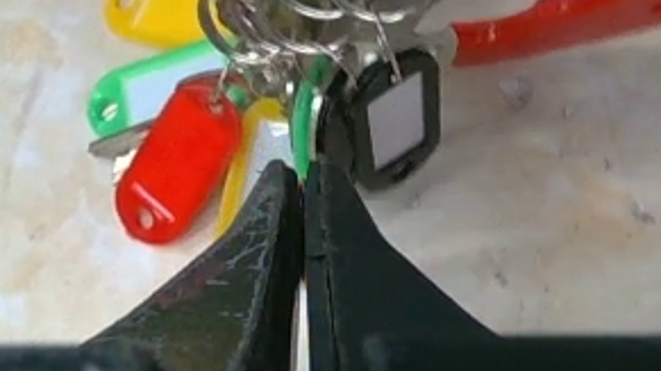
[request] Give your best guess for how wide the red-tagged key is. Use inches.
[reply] I'd estimate 0.8 inches.
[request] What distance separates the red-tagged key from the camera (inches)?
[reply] The depth is 8.5 inches.
